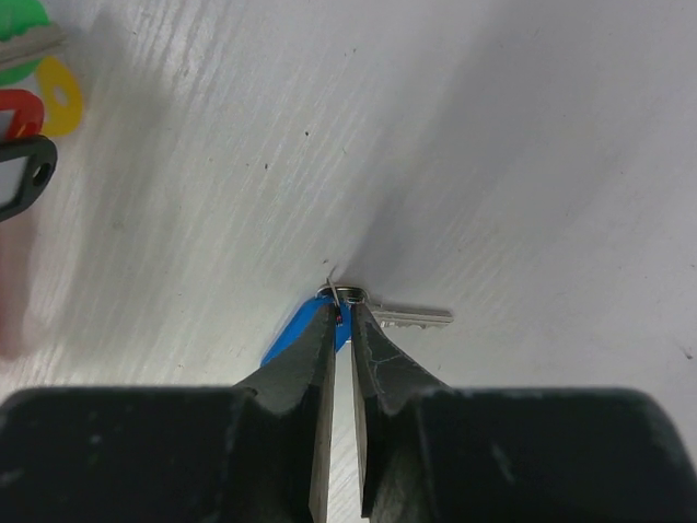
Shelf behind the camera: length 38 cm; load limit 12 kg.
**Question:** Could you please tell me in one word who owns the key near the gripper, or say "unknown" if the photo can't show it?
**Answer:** Unknown

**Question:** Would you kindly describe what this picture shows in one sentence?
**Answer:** A dark two-fingered gripper is positioned over a key with a blue tag on a pale surface, with more colourful tags at the left edge.

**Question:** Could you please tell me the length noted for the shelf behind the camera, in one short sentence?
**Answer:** The shelf's noted length is 38 cm.

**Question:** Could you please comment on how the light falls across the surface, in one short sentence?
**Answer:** The lighting is fairly soft, with blurry shadows on the pale surface.

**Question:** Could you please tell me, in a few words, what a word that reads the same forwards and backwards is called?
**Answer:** It's called a palindrome.

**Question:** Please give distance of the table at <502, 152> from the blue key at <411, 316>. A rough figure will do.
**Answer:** ~0.07 m

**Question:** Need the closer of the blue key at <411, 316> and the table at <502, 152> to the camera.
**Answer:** the table

